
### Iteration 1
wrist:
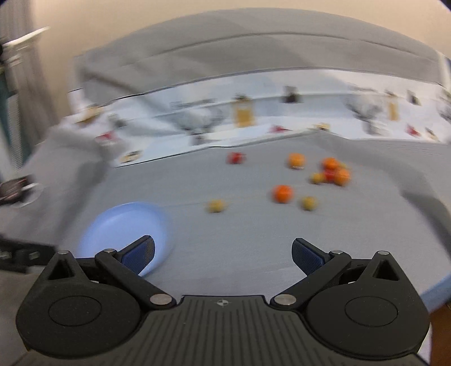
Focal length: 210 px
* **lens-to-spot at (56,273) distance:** 6.3 cm
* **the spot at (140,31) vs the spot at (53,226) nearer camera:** The spot at (53,226)
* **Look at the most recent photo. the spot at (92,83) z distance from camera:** 58.1 cm

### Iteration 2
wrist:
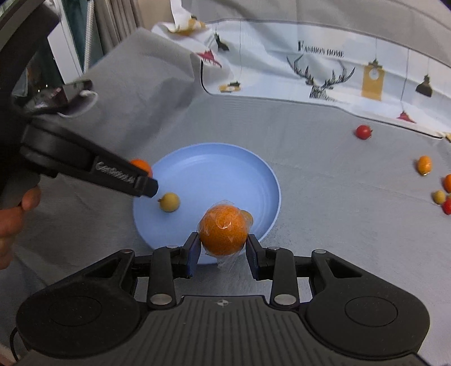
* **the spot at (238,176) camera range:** 30.9 cm
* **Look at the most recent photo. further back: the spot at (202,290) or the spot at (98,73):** The spot at (98,73)
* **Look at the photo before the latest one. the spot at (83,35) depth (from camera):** 59.2 cm
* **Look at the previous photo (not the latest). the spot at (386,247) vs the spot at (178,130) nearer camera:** The spot at (386,247)
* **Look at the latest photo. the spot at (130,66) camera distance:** 32.2 cm
